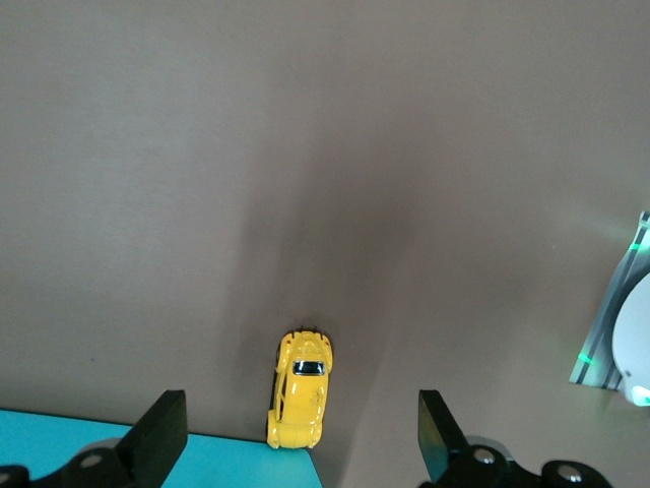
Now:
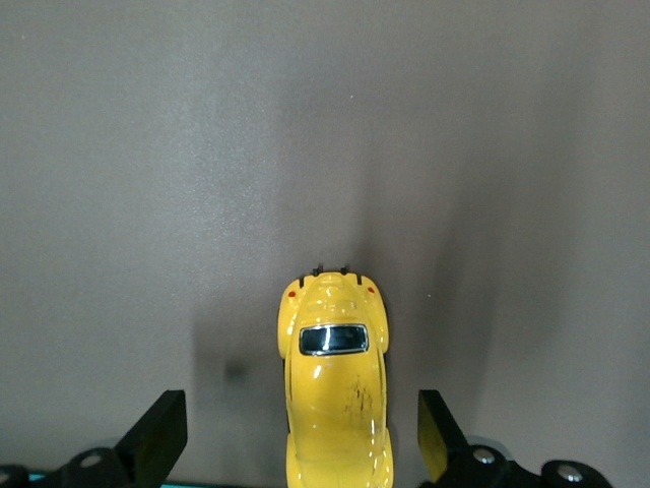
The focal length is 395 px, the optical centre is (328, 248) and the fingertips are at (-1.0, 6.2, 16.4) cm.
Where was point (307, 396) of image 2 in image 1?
[294, 393]
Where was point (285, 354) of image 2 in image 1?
[281, 371]
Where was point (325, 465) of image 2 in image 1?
[291, 426]
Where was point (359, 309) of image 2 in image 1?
[321, 354]
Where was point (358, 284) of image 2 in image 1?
[321, 339]
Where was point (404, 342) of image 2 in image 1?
[337, 369]
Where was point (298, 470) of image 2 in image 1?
[275, 427]
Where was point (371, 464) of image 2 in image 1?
[313, 427]
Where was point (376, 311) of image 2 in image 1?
[328, 355]
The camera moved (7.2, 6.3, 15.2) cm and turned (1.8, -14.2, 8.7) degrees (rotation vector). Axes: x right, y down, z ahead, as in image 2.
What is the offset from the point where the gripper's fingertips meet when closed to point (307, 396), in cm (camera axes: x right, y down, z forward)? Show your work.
Match in image 1: (294, 393)
Lens distortion: small
Corrected for the turn = (294, 393) rotated by (-1.8, 14.2, -8.7) degrees = (417, 406)
Shift in x = 417 - 307 = 110 px
Pixels from centre = 417 - 328 = 89 px
Depth = (focal length · move right - pixels from centre · move ahead) / shift = (395 · 7.2 - 89 · 15.2) / 110 = (2844 - 1352.8) / 110 = 1491.2 / 110 = 13.6 cm
Right of the camera = (x - centre x) · depth / focal length = (307 - 328) · 13.6 / 395 = -0.7 cm
Down from the camera = (y - centre y) · depth / focal length = (396 - 248) · 13.6 / 395 = 5.1 cm
From the fingertips = (right, down, depth) - fingertips = (-0.7, 5.1, 13.6) - (-1.0, 6.2, 16.4) = (0.3, -1.1, -2.8) cm
Between the fingers? maybe
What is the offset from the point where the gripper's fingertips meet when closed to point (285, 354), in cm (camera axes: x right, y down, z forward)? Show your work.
Match in image 1: (281, 371)
Lens distortion: small
Corrected for the turn = (281, 371) rotated by (-1.8, 14.2, -8.7) degrees = (400, 384)
Shift in x = 400 - 285 = 115 px
Pixels from centre = 400 - 328 = 72 px
Depth = (focal length · move right - pixels from centre · move ahead) / shift = (395 · 7.2 - 72 · 15.2) / 115 = (2844 - 1094.4) / 115 = 1749.6 / 115 = 15.2 cm
Right of the camera = (x - centre x) · depth / focal length = (285 - 328) · 15.2 / 395 = -1.7 cm
Down from the camera = (y - centre y) · depth / focal length = (354 - 248) · 15.2 / 395 = 4.1 cm
From the fingertips = (right, down, depth) - fingertips = (-1.7, 4.1, 15.2) - (-1.0, 6.2, 16.4) = (-0.7, -2.1, -1.2) cm
Between the fingers? no
